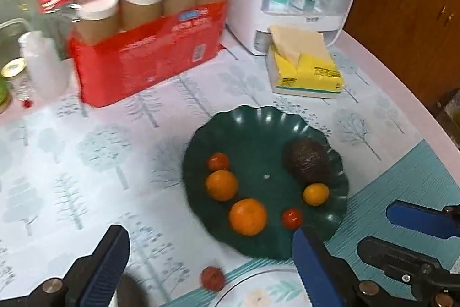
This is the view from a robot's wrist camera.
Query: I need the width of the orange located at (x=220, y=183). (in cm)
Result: 3.9
